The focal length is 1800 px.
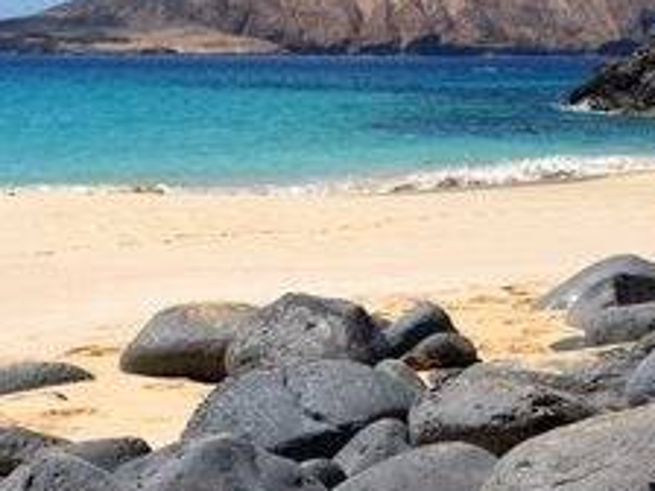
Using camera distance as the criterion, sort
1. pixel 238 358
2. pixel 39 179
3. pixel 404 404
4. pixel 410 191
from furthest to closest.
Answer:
1. pixel 39 179
2. pixel 410 191
3. pixel 238 358
4. pixel 404 404

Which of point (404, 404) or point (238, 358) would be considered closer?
point (404, 404)

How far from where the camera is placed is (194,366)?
9.58 metres

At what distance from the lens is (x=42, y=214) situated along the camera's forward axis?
20799mm

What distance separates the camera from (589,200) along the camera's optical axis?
2265cm

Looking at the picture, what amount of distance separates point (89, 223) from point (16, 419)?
11.4 metres

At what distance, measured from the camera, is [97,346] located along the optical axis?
429 inches

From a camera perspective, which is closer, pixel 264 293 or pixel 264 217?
pixel 264 293

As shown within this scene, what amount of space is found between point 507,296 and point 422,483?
23.2 feet

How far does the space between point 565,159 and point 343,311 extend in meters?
26.3

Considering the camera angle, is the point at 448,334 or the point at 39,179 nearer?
the point at 448,334

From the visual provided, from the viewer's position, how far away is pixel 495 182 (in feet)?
93.7

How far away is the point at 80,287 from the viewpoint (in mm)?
14231

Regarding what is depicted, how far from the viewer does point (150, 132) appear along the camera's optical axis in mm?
45304

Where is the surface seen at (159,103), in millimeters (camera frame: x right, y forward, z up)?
(-6021, 64261, 5079)

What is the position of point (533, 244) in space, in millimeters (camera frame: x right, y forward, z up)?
(1933, 17231, 18)

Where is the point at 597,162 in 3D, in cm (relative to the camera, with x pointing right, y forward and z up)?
(499, 3390, 155)

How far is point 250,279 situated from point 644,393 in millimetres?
8134

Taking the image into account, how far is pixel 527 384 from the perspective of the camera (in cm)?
655

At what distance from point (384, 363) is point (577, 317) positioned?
3.11 metres

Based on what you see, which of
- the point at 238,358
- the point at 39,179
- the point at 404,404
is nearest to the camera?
the point at 404,404

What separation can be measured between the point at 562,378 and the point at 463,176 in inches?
887

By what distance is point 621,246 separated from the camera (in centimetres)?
1695
